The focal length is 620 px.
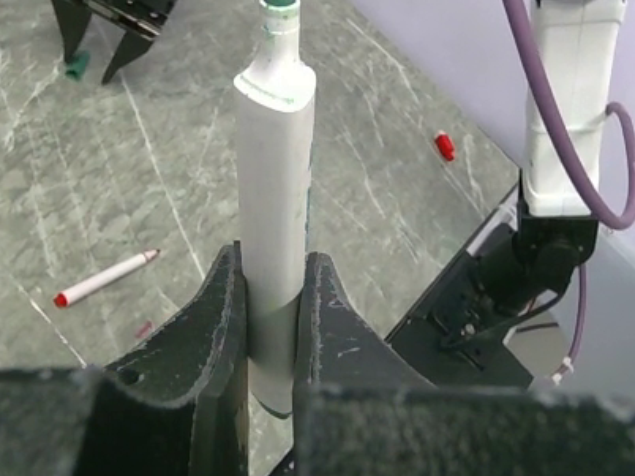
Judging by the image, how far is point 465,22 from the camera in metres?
0.818

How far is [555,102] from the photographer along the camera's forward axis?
0.411m

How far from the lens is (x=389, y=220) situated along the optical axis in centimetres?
62.5

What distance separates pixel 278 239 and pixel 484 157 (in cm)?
71.7

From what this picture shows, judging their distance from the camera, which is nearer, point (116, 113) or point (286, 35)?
point (286, 35)

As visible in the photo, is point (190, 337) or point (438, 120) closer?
point (190, 337)

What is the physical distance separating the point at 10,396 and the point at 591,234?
0.544m

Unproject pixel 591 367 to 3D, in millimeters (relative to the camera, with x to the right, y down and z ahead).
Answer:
(284, 133, 652)

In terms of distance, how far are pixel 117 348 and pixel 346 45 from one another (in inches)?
19.90

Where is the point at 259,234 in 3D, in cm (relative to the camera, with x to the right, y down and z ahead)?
(-1.0, -0.1, 11.0)

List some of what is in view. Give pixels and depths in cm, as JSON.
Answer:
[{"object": "white pen", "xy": [275, 203], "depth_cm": 10.4}]

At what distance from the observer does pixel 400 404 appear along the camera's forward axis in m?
0.034

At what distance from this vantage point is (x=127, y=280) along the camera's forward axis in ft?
1.471

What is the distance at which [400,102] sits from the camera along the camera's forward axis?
759 millimetres

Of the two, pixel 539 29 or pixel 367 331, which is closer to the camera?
pixel 367 331

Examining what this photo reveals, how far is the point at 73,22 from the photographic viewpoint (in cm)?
47.8

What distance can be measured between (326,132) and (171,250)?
0.801ft

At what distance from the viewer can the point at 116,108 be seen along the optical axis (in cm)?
52.9
